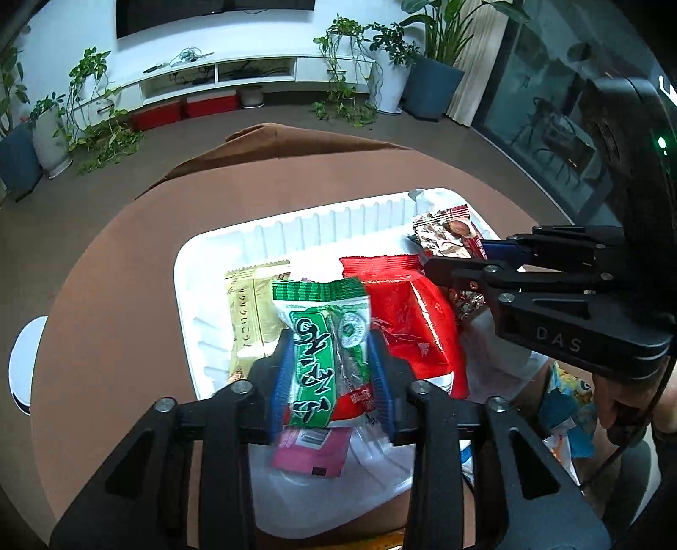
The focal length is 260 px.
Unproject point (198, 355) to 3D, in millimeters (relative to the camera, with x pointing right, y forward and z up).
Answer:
(-86, 149, -54)

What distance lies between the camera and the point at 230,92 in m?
1.341

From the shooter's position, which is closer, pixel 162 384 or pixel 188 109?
pixel 162 384

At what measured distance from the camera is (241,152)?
0.940ft

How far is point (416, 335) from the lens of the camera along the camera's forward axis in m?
0.129

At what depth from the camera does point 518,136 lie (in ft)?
6.091

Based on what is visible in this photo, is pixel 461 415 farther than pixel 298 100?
No

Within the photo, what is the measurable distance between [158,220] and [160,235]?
24mm

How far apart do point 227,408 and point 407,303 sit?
0.103 meters

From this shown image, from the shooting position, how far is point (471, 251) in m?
0.166

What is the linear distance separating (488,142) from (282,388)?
2.749 meters

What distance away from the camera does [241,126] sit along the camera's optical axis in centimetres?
133.0

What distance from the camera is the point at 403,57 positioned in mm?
1337

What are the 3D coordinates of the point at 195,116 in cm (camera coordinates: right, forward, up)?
(-92.1, 137.4, 105.5)

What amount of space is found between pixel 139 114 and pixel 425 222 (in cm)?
191.2

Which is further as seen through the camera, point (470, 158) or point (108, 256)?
point (470, 158)

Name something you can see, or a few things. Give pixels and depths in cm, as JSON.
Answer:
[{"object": "pink sachet", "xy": [313, 449], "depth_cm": 12.7}, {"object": "white ribbed foam tray", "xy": [296, 231], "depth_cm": 20.3}, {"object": "green-and-white glossy plastic snack packet", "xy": [322, 339], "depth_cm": 11.7}, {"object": "shiny red foil pouch", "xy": [406, 313], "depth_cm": 13.5}, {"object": "gold foil packet", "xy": [250, 305], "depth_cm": 15.4}]

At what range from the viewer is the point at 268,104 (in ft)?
5.082
